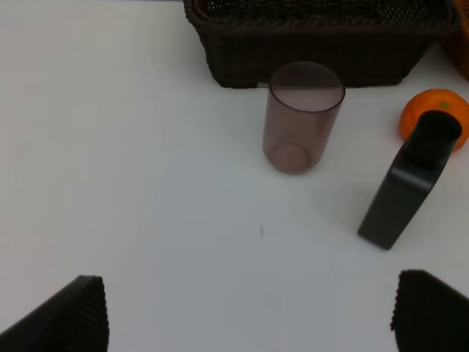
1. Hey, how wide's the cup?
63 millimeters.
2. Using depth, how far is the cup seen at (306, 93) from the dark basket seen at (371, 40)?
112 millimeters.
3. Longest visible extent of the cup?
110 millimeters.
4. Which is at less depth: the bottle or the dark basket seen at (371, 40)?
The bottle.
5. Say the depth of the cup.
408 millimeters.
